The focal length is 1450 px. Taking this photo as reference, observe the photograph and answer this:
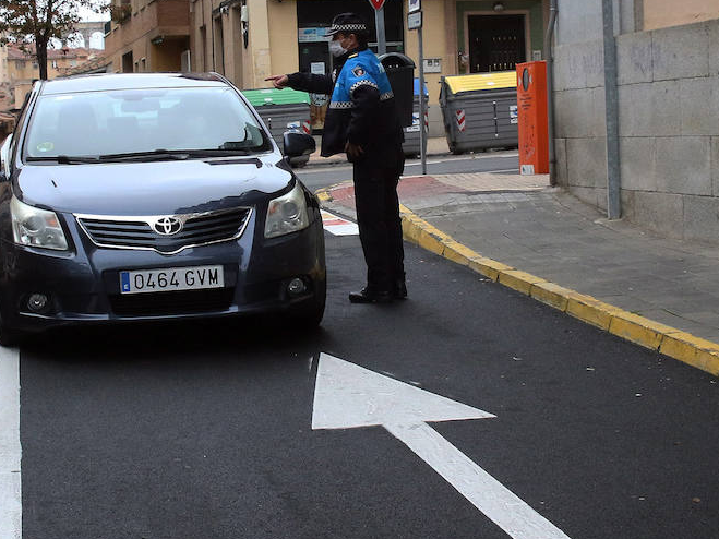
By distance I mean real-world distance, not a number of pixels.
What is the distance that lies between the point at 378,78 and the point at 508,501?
15.7 feet

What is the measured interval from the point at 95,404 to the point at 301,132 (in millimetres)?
2951

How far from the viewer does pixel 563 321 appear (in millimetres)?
8839

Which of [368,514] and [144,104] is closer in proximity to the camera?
[368,514]

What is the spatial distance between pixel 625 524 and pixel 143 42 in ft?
159

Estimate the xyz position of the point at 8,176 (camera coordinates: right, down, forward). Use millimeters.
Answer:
(-2066, -549, 8430)

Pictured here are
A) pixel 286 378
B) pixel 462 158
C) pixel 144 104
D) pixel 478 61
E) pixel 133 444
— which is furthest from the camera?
pixel 478 61

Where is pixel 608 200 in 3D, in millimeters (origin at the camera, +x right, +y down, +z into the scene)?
(2126, -594, 12556)

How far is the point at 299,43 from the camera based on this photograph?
119ft

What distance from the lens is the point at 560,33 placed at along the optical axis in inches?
549

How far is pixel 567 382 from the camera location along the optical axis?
718 cm

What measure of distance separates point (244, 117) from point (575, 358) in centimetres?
276

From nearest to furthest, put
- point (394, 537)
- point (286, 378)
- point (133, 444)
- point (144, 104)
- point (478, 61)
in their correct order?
point (394, 537)
point (133, 444)
point (286, 378)
point (144, 104)
point (478, 61)

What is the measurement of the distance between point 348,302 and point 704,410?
11.9ft

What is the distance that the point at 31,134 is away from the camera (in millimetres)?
8854

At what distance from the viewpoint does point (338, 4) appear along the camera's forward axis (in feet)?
119

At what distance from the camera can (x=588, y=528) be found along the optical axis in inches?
189

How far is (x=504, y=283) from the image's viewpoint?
1025 cm

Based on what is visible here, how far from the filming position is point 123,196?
7.72 meters

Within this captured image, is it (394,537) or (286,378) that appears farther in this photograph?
(286,378)

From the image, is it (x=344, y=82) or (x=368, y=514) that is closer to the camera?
(x=368, y=514)

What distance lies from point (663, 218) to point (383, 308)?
10.4 feet

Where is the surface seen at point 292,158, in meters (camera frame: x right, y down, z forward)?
(-0.42, -0.70, 9.15)
